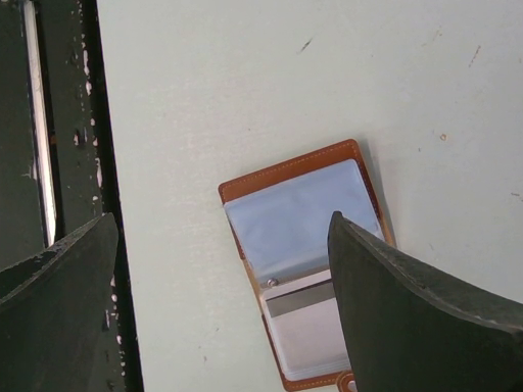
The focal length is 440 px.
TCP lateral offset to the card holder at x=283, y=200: 4 cm to the right
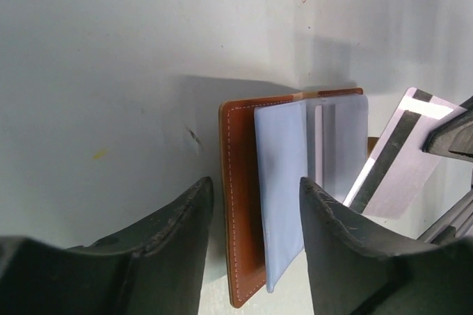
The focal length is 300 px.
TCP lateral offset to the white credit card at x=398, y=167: 9 cm to the right
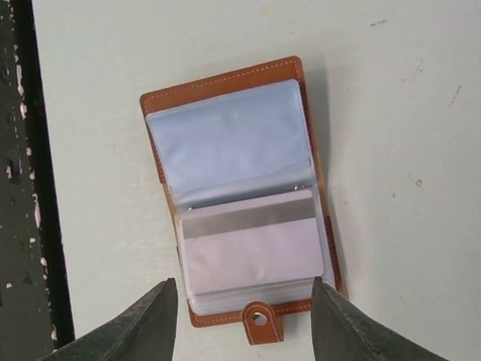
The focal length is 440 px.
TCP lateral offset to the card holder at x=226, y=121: 1 cm to the left
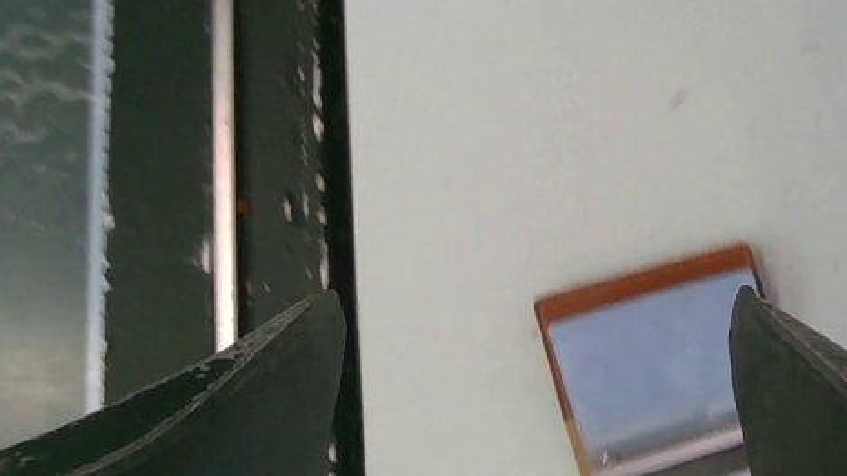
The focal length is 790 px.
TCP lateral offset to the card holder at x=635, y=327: 4 cm to the right
